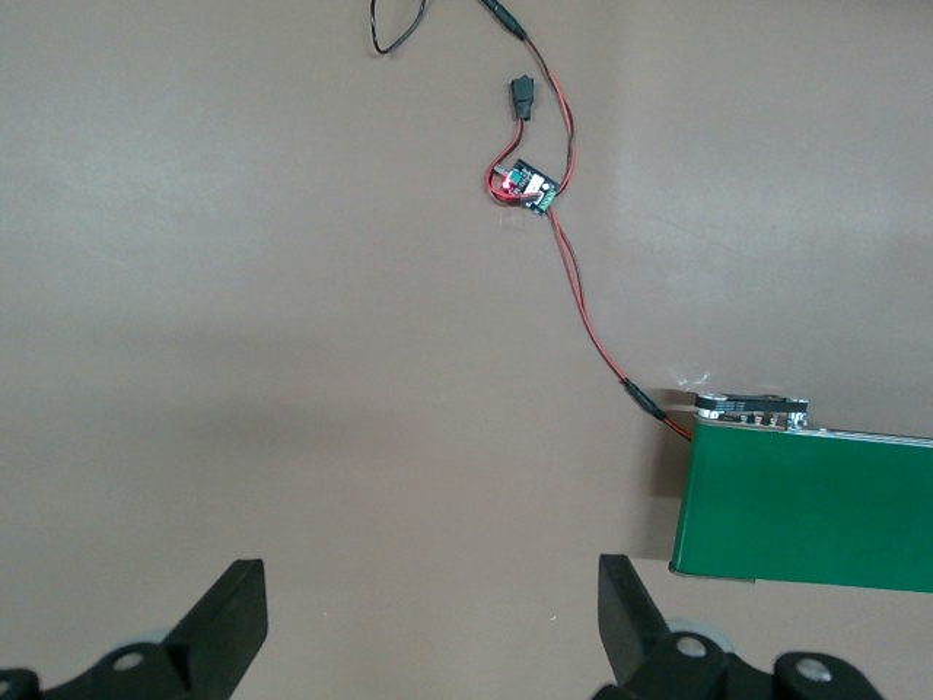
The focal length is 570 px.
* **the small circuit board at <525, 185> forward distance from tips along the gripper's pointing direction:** 40 cm.
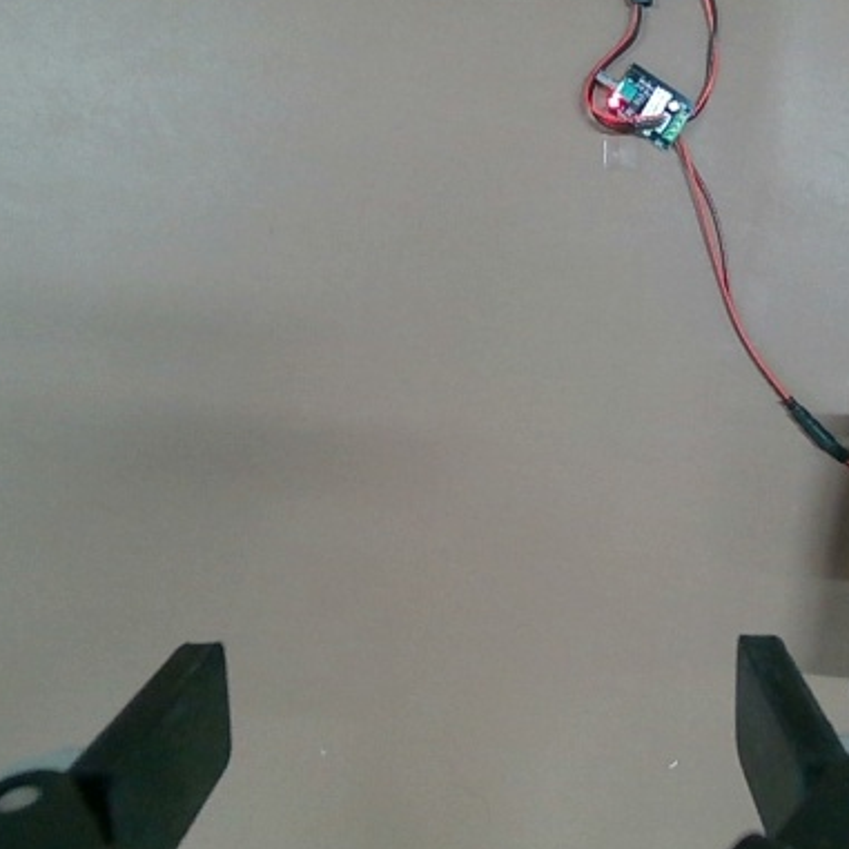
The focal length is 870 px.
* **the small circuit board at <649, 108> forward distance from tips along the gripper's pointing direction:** 40 cm.
